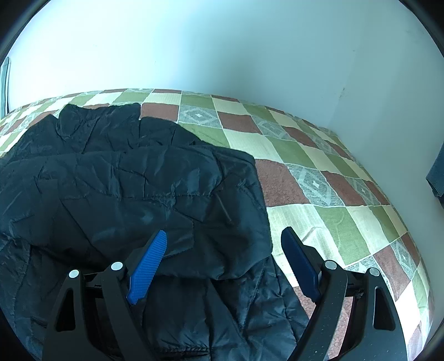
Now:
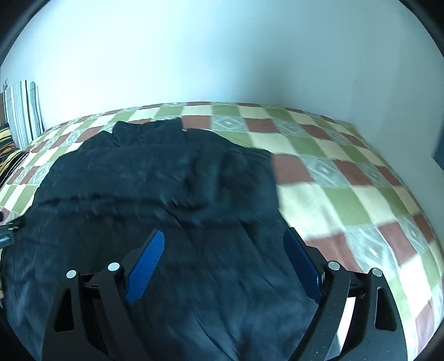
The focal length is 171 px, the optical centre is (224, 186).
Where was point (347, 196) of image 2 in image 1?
[342, 219]
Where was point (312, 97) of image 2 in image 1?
[295, 99]
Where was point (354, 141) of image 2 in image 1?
[339, 151]
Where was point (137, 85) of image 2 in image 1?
[103, 65]
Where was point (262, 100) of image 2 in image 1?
[240, 96]
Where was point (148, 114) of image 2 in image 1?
[107, 99]
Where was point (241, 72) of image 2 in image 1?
[221, 61]
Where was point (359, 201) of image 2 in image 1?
[355, 224]
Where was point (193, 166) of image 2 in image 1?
[141, 171]
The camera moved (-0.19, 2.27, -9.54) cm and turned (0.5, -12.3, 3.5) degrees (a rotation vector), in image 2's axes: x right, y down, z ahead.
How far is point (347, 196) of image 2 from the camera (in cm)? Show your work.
Same point in image 1: (342, 219)
Lens distortion: too large to triangulate
Depth by eye ≈ 28.1 cm
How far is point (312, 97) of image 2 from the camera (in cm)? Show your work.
Same point in image 1: (295, 99)
Lens distortion: too large to triangulate
Depth by eye ≈ 64.2 cm
